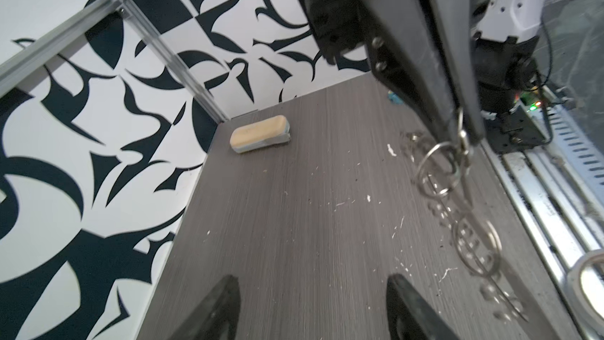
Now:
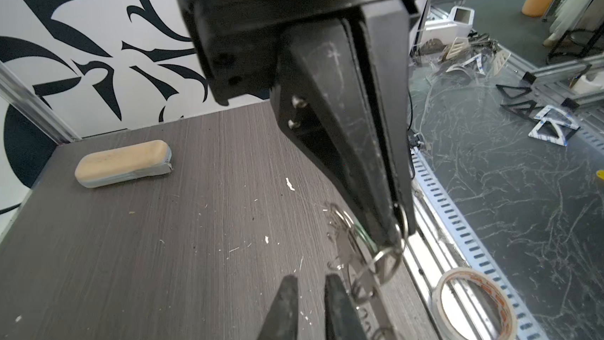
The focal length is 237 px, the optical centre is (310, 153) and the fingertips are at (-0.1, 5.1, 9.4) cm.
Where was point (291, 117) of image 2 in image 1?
[376, 59]
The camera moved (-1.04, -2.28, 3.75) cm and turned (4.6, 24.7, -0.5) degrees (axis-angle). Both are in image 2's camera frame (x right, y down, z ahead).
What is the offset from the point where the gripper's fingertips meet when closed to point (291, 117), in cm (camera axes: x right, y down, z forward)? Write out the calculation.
In image 1: (376, 59)
Lens distortion: small, but non-square pixels can throw off triangulation
Depth ≈ 11.0 cm
Right of the camera = (x − centre x) × depth / focal length = (291 − 310) × 11.0 / 237 = -0.9 cm
Down from the camera = (y − centre y) × depth / focal length = (117 − 153) × 11.0 / 237 = -1.7 cm
Offset = (right, down, depth) − fingertips = (-0.9, -1.7, 11.0) − (-0.1, 5.1, 9.4) = (-0.8, -6.8, 1.6) cm
Is that point where the fingertips would close? no
